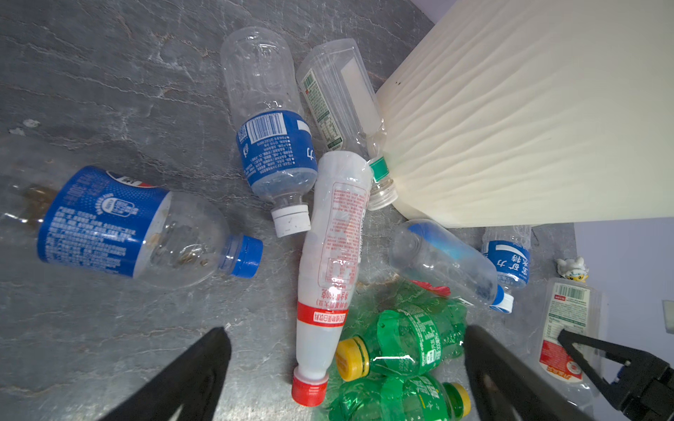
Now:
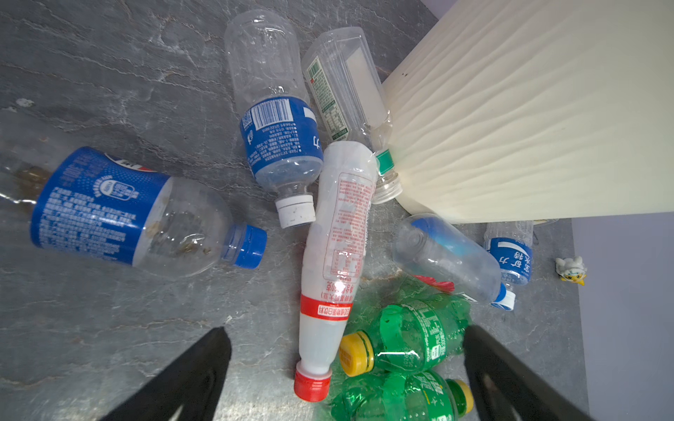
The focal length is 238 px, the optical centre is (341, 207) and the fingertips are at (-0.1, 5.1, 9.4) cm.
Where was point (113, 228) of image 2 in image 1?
[115, 243]
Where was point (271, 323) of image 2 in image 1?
[269, 330]
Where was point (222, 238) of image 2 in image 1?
[219, 248]
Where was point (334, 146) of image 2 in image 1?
[328, 156]
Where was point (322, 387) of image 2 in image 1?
[319, 391]
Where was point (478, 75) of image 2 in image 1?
[467, 86]
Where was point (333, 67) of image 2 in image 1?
[326, 78]
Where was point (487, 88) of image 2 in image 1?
[477, 98]
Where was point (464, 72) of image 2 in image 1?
[454, 83]
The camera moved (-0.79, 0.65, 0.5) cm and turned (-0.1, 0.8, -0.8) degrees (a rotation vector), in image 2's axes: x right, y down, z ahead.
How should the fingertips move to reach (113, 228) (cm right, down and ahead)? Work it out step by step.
Match in image 1: (115, 243)
Lens distortion: small, but non-square pixels can throw off triangulation
Depth ≈ 12.5 cm
Right of the camera = (x - centre x) · depth / focal length = (113 - 341) · 12.5 / 238 = -12.0 cm
Down from the camera = (y - centre y) · depth / focal length = (228 - 207) · 12.5 / 238 = 1.1 cm
Offset = (right, down, depth) - fingertips = (-12.0, 1.1, 12.5) - (-0.1, 5.1, 9.4) = (-11.9, -4.0, 3.1) cm
Between the fingers? no
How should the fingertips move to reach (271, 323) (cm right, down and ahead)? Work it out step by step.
Match in image 1: (269, 330)
Lens distortion: small
Without the rotation = (269, 330) rotated by (0.1, -0.8, 0.8) degrees = (264, 329)
Shift in x = 264 - 271 = -7 px, too small to triangulate
Depth ≈ 20.9 cm
Right of the camera ≈ -6.2 cm
Down from the camera ≈ 9.6 cm
Offset = (right, down, depth) - fingertips = (-6.2, 9.6, 20.9) - (-0.1, 5.1, 9.4) = (-6.1, 4.5, 11.5) cm
Between the fingers? no
